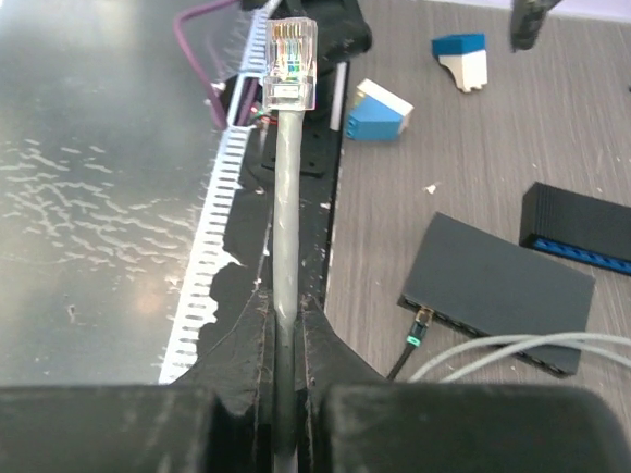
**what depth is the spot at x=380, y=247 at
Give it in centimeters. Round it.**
47

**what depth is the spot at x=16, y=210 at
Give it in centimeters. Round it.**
46

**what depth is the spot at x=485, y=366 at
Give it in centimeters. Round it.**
42

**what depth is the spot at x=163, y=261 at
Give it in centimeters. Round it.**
44

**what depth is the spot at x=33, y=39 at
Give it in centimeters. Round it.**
58

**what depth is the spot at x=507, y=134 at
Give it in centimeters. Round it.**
55

